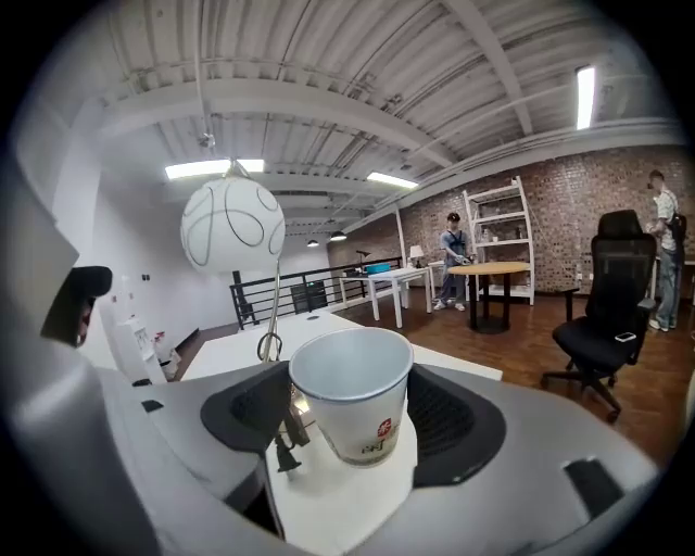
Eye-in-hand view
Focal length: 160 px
measured depth of the surface at column 204, row 299: 3.46 m.
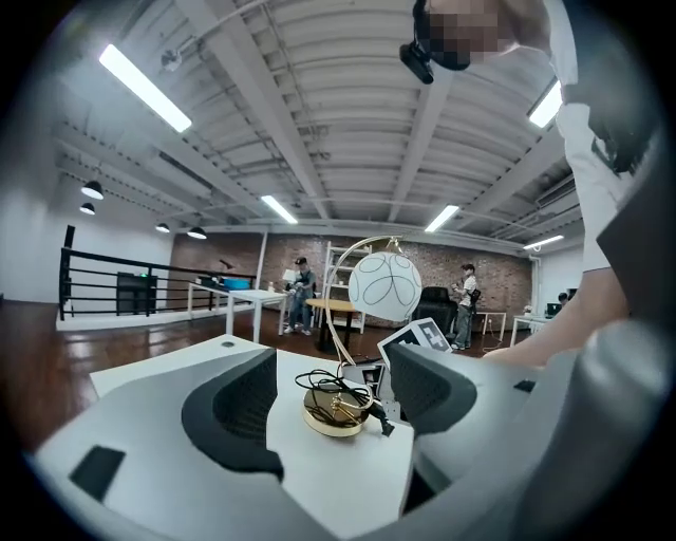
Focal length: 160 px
measured depth of the surface at column 342, row 315: 4.00 m.
